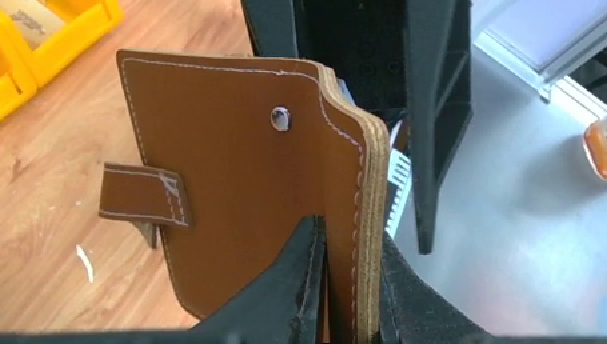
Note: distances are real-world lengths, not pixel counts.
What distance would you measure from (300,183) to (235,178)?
0.028m

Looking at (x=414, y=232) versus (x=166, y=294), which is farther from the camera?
(x=414, y=232)

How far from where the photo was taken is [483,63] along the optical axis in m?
0.871

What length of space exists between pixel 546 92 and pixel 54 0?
716 millimetres

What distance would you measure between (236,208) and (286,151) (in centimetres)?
3.2

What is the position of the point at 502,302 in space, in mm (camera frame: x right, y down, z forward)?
(238, 155, 671)

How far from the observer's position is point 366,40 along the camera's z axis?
0.665 ft

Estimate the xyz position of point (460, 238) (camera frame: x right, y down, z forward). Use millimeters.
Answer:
(192, 80, 690)

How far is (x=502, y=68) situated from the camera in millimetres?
886

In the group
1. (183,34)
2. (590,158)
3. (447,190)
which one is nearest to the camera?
(183,34)

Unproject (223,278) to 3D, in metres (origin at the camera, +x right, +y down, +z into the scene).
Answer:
(-0.026, 0.034, 0.191)

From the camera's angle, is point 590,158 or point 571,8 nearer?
point 571,8

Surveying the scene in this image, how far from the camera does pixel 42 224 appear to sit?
1.645ft

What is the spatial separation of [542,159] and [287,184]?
76.3 centimetres

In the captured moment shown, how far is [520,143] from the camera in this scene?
2.694 feet

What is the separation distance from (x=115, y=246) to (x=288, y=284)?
450mm

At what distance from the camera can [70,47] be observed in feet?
1.795

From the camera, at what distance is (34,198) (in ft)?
1.668

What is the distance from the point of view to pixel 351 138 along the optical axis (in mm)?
105

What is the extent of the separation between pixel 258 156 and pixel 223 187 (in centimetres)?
2.0

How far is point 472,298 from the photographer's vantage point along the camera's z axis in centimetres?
65.4

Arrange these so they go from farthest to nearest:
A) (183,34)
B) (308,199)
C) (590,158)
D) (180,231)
(590,158)
(183,34)
(180,231)
(308,199)

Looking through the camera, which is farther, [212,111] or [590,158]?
[590,158]
